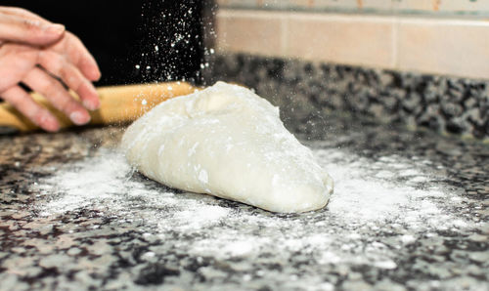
[request] Does the ball of dough lie beyond 33cm of the camera?
[reply] Yep
[request] Does the point at <132, 231> lie farther from the camera than the point at <481, 126>?
[reply] Nope
[request] Depth to the point at <232, 133>, please. Report lengths in centimetres. Roughly is fine. Use a full sentence.
[reply] The z-distance from the camera to the point at <232, 133> is 82cm.
